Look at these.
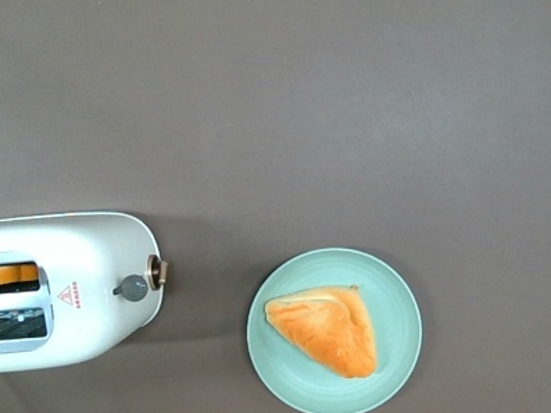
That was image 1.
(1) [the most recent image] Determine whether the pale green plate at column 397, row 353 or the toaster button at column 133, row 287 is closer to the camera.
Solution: the toaster button
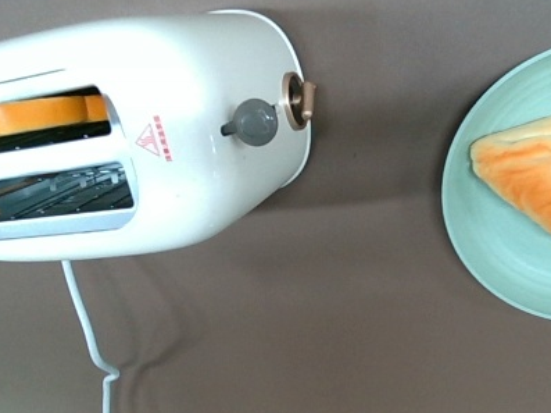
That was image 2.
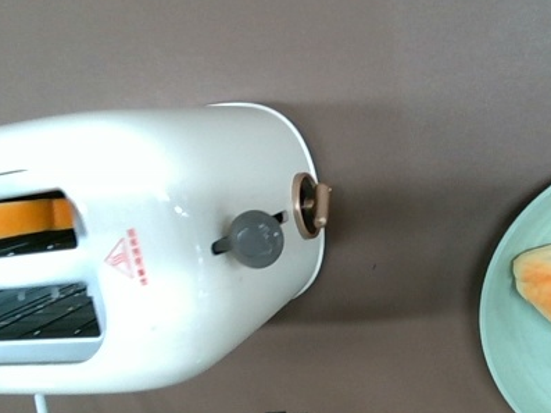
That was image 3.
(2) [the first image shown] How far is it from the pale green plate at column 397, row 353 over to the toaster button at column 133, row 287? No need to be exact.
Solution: ~31 cm
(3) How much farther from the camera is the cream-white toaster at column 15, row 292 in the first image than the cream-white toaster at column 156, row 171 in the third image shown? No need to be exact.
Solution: 26 cm
